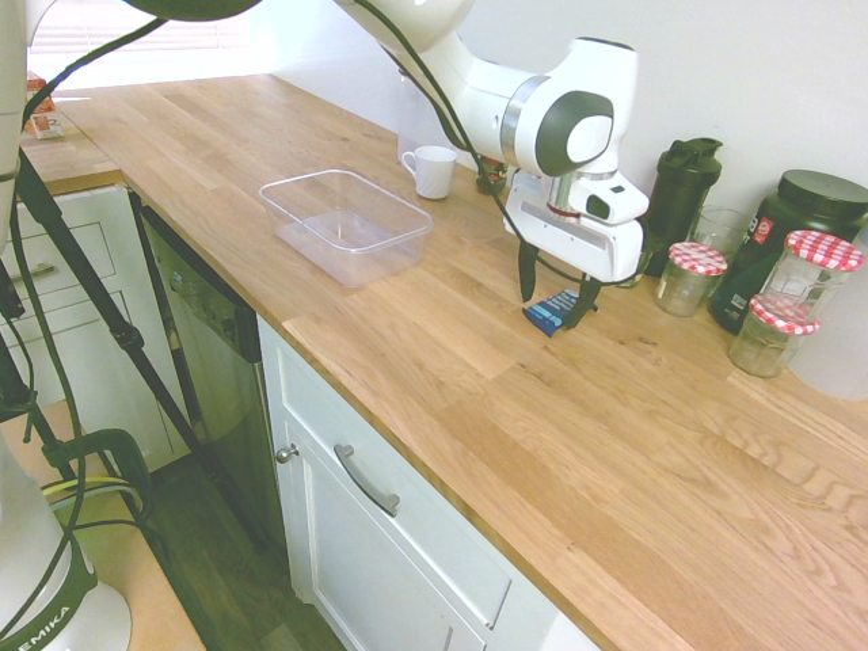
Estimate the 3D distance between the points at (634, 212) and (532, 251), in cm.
16.4
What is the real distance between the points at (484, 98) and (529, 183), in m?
0.175
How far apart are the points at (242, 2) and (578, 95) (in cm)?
35.5
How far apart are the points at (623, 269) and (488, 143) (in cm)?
21.6
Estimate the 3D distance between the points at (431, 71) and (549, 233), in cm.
26.3
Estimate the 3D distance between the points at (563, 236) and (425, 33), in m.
0.354
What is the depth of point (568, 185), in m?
0.607
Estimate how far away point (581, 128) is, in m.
0.510
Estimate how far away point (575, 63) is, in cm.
52.5
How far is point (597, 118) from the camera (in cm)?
51.7
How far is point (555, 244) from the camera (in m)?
0.681
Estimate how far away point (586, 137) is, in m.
0.522
